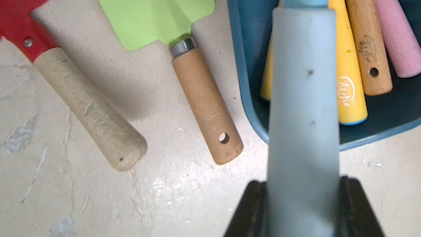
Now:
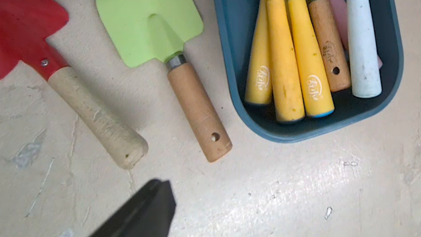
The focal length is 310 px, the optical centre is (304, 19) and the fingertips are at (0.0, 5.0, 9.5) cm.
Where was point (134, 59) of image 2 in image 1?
[134, 41]
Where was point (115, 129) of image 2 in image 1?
[108, 127]
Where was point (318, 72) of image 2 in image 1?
[351, 73]
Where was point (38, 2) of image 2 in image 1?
out of view
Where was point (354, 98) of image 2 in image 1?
[392, 104]
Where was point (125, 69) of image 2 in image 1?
[124, 52]
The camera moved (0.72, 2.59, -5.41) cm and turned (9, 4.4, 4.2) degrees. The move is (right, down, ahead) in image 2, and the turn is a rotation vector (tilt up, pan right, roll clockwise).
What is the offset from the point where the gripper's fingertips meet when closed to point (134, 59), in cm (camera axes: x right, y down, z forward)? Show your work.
Same point in image 1: (134, 41)
Lens distortion: small
Without the rotation = (134, 41) rotated by (-9, -4.4, -4.2) degrees = (100, 108)
Disparity in y = 108 - 59 = 49 px
Pixels from centre = 108 - 19 = 89 px
Depth = (focal length * move down - pixels from centre * move ahead) / disparity = (310 * 2.59 - 89 * (-5.41)) / 49 = (802.9 - (-481.49)) / 49 = 1284.39 / 49 = 26.2 cm
Right of the camera ≈ -14.4 cm
Down from the camera ≈ 3.2 cm
Offset = (right, down, depth) - fingertips = (-14.4, 3.2, 26.2) - (0.0, 5.0, 9.5) = (-14.4, -1.8, 16.7) cm
Between the fingers? no
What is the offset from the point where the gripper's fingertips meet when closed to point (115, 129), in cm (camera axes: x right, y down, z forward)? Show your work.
Same point in image 1: (108, 127)
Lens distortion: small
Without the rotation = (108, 127) rotated by (-9, -4.4, -4.2) degrees = (67, 211)
Disparity in y = 211 - 129 = 82 px
Pixels from centre = 211 - 19 = 192 px
Depth = (focal length * move down - pixels from centre * move ahead) / disparity = (310 * 2.59 - 192 * (-5.41)) / 82 = (802.9 - (-1038.72)) / 82 = 1841.62 / 82 = 22.5 cm
Right of the camera ≈ -13.8 cm
Down from the camera ≈ 7.5 cm
Offset = (right, down, depth) - fingertips = (-13.8, 7.5, 22.5) - (0.0, 5.0, 9.5) = (-13.8, 2.5, 13.0) cm
Between the fingers? no
